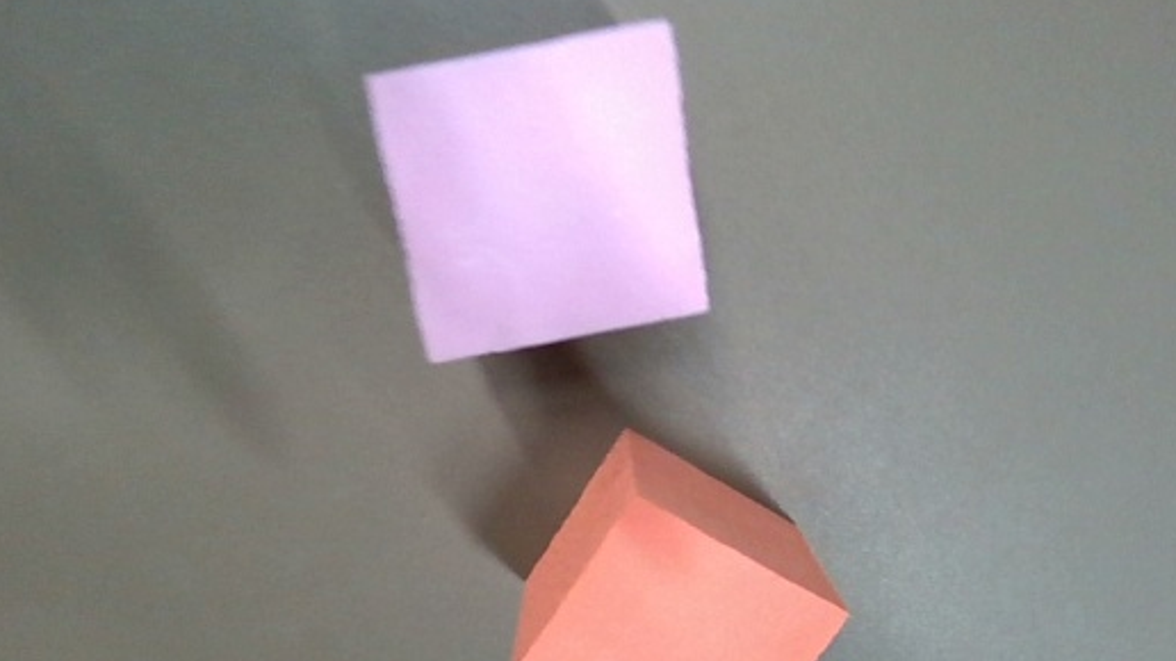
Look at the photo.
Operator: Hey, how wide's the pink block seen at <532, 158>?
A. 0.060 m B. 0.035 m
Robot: A
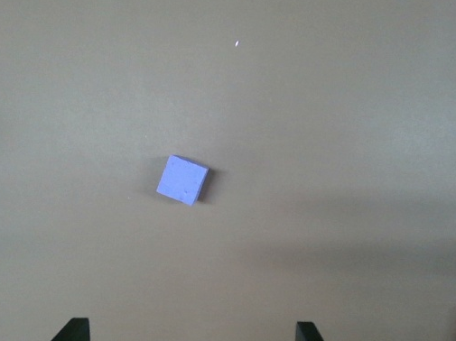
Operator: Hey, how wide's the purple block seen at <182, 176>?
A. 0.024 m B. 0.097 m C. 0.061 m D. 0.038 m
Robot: C
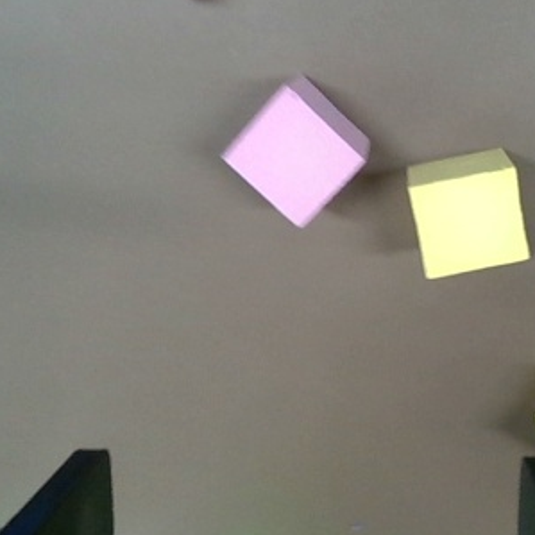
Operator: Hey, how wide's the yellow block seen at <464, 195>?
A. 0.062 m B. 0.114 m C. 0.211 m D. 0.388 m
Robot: A
